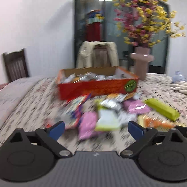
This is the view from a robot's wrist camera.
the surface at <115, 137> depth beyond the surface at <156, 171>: 19.4 cm
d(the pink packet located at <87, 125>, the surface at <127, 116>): 10.9 cm
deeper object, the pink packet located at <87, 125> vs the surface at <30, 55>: the surface at <30, 55>
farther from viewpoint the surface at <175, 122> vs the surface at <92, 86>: the surface at <92, 86>
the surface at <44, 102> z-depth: 36.5 cm
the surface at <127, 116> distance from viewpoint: 27.0 cm
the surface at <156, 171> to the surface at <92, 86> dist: 35.0 cm
